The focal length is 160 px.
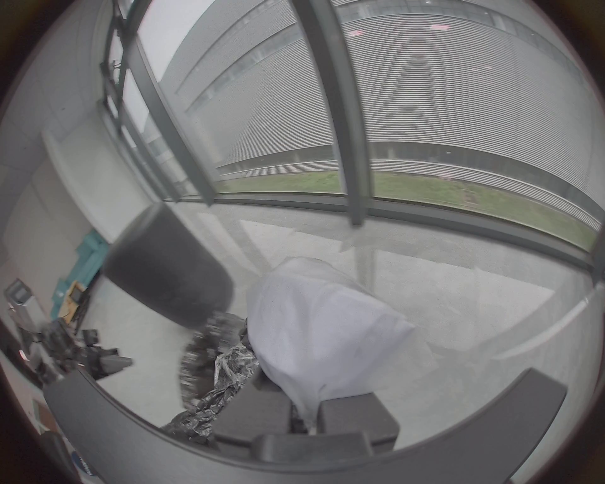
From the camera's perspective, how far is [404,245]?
0.521 m

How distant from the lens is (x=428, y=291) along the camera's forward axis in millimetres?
393

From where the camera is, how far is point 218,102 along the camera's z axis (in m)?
0.633

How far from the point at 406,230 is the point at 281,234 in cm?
55.2

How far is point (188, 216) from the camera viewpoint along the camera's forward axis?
4.858ft

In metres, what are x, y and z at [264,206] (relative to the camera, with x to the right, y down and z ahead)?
(-0.252, -0.237, 1.041)

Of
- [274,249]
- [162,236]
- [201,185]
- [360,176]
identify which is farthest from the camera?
[201,185]

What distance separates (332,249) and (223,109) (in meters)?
0.905

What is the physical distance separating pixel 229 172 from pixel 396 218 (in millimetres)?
1093

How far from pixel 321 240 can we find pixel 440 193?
491 millimetres

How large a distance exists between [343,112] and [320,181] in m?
0.383

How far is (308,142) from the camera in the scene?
617mm

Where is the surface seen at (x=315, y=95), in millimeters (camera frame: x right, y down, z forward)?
(46, -512, 448)

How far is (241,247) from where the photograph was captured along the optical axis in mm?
829

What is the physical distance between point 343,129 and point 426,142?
265 millimetres

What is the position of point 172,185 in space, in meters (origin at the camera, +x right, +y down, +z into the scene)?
(-1.889, -0.826, 1.901)

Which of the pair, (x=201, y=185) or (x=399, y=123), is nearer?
(x=399, y=123)

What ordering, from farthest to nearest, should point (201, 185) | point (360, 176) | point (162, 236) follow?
point (201, 185), point (360, 176), point (162, 236)

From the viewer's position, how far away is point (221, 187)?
4.165 feet

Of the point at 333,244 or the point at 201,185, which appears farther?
the point at 201,185

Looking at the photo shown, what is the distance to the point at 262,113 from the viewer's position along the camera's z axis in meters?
0.596

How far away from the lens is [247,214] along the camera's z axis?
3.440 ft

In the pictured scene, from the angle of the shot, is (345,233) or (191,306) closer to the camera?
(191,306)
